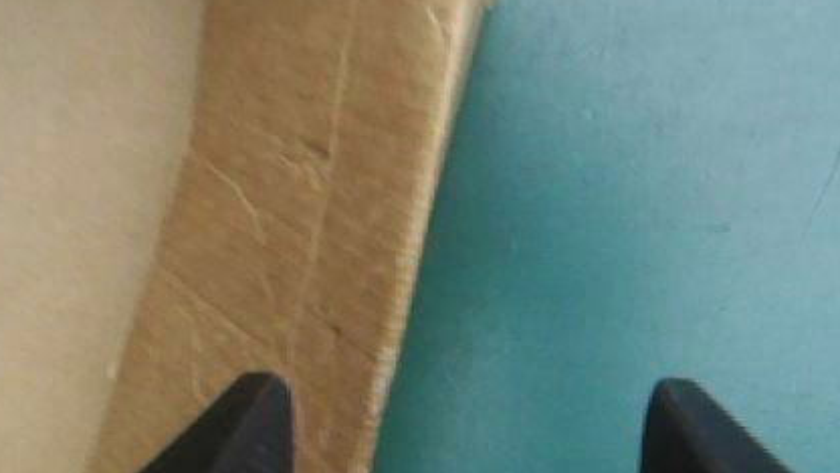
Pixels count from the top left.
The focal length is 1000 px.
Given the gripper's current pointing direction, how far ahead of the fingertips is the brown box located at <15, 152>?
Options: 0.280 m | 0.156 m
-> 0.156 m
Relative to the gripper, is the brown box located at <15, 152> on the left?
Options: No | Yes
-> Yes
